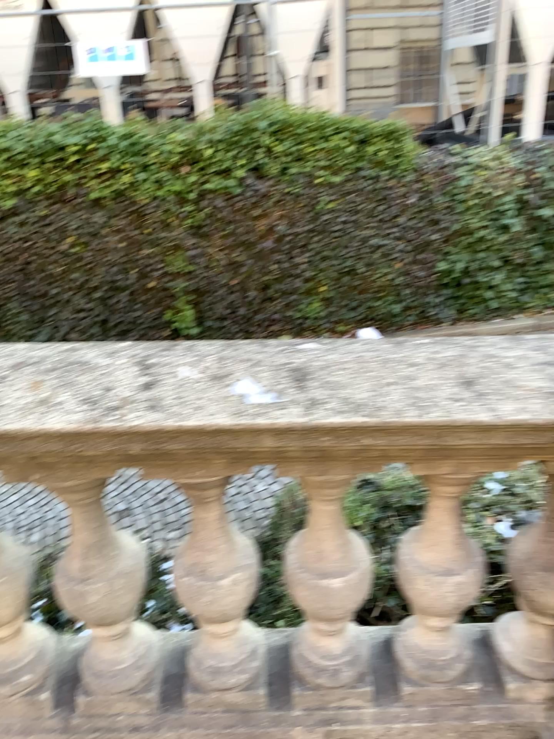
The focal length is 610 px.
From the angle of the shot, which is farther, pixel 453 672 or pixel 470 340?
pixel 453 672

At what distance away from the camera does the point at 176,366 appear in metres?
1.14

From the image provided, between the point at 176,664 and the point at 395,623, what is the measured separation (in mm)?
756

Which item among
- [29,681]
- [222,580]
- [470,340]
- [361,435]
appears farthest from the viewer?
[29,681]

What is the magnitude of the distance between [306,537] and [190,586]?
27 centimetres

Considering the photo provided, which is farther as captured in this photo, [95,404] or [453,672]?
[453,672]

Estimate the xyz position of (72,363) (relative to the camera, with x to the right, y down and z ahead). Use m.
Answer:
(-0.38, 0.00, 1.15)

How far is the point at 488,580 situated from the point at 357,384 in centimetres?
69

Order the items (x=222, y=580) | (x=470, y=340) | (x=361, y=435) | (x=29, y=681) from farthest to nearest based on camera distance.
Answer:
1. (x=29, y=681)
2. (x=222, y=580)
3. (x=470, y=340)
4. (x=361, y=435)

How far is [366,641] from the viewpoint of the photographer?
5.18 feet

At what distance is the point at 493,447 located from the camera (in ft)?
3.59

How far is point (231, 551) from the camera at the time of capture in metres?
1.35

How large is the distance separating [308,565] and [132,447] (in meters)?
0.54

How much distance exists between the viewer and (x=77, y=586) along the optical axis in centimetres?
133

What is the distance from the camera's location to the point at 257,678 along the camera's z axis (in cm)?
152

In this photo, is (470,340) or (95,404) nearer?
(95,404)

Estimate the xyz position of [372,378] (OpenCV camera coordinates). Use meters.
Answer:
(0.17, 0.03, 1.11)

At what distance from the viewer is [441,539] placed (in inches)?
53.0

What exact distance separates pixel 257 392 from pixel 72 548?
599 millimetres

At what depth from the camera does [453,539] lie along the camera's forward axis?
53.7 inches

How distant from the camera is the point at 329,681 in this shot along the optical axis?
1482 mm

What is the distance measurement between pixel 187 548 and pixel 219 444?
0.40 meters

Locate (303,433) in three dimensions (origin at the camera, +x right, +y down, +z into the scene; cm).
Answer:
(5, 12, 102)
